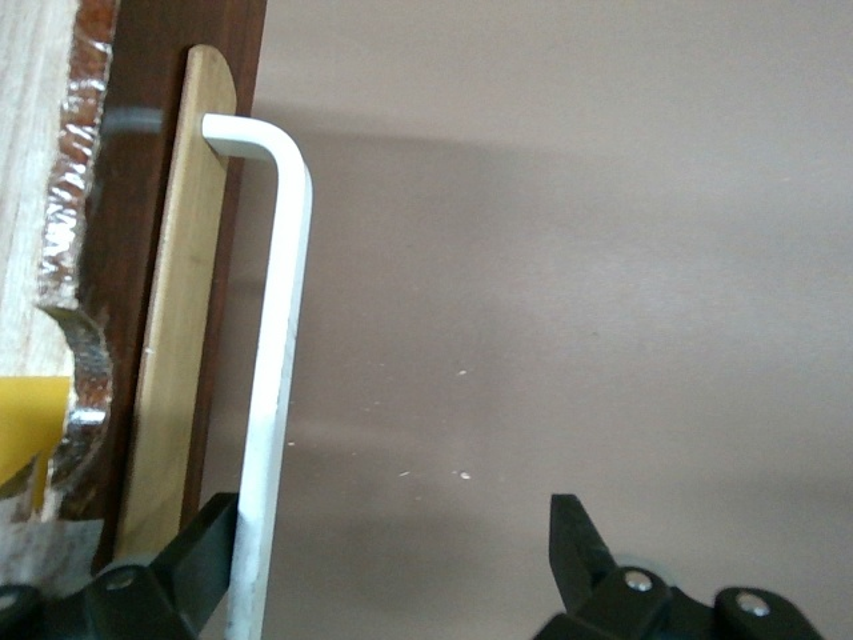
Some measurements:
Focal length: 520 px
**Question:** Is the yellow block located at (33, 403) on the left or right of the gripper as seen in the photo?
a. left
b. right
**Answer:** a

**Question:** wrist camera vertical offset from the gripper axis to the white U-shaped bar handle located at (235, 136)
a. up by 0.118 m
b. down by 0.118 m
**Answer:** a

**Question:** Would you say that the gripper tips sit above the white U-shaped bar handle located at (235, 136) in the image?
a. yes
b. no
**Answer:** b

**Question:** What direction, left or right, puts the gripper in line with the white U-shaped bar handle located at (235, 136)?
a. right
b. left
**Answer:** b

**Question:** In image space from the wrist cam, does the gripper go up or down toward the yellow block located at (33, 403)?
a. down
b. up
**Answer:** b

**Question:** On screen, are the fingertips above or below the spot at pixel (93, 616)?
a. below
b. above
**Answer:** b

